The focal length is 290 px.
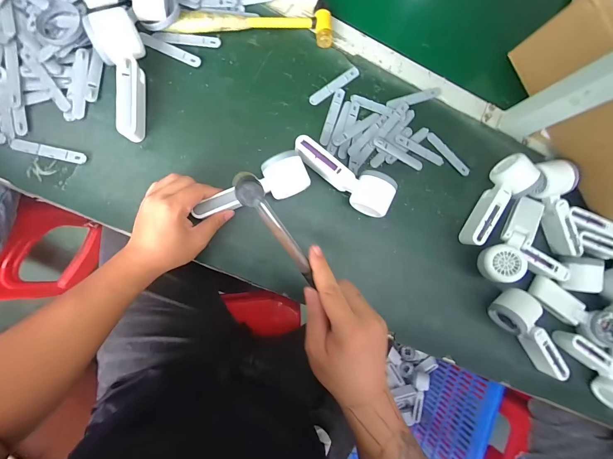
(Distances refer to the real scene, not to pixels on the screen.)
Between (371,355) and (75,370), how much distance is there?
0.319 m

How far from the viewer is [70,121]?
0.413 metres

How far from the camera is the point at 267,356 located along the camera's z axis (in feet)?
1.601

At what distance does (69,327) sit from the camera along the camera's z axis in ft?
1.022

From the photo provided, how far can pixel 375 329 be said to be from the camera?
30.2cm

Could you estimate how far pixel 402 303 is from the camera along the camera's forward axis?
1.613 ft

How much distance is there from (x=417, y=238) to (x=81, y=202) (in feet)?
1.683

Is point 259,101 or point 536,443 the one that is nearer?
point 259,101

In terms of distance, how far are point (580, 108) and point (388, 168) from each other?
26.7 centimetres

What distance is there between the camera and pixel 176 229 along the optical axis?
359 millimetres

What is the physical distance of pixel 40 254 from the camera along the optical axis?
37.70 inches

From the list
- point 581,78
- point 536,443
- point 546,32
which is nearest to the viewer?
point 581,78

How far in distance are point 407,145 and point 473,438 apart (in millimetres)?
948

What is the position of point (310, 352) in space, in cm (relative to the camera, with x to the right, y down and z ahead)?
(0.4, 12.8, 30.6)

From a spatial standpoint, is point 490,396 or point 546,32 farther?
point 490,396

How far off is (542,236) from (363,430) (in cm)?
48.3

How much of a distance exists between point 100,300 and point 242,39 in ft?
1.373

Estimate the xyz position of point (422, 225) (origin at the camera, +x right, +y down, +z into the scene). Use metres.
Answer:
(0.195, -0.006, 0.498)

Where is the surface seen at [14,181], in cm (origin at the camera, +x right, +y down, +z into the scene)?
(-39.5, -6.5, 39.9)

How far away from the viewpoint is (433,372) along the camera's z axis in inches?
44.42

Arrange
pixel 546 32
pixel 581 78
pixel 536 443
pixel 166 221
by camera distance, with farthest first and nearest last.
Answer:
pixel 536 443, pixel 546 32, pixel 581 78, pixel 166 221

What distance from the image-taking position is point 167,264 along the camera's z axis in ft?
1.194

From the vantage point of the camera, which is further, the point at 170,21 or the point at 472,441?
the point at 472,441
